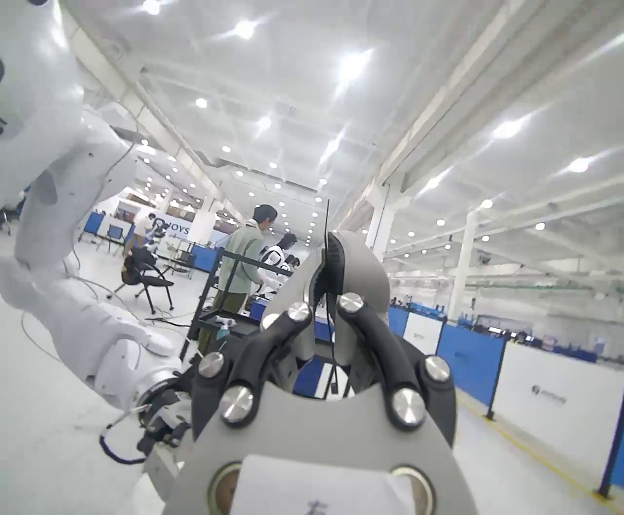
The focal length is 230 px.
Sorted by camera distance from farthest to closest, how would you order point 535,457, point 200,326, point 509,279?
point 509,279 > point 535,457 > point 200,326

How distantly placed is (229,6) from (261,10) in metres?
0.339

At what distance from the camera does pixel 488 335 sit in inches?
143.50

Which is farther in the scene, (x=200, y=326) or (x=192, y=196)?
(x=192, y=196)

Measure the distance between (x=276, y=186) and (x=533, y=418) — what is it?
6173 mm

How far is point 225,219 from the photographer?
19.955 ft

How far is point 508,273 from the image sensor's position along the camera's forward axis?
5366mm

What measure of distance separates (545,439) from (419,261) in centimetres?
446.9

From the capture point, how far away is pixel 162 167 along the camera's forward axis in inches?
204.79

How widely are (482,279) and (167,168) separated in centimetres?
818.9

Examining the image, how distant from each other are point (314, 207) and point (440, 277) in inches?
145.74

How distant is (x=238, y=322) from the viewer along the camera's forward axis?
136.6cm

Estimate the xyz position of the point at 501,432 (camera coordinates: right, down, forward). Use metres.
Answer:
(2.321, 2.302, 2.675)

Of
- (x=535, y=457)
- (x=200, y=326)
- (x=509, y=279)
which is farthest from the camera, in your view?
(x=509, y=279)

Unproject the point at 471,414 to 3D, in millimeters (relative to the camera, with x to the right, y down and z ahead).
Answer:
(2197, 2338, 3111)

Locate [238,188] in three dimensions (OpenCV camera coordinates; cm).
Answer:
(-201.3, -157.9, 600.1)

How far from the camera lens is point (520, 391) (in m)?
2.814

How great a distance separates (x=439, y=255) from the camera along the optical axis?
616.5 centimetres

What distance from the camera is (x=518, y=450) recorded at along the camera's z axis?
228.3 cm

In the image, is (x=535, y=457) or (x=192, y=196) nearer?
(x=535, y=457)

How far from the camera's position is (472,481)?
1.669m

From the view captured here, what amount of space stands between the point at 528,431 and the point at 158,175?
8019 millimetres
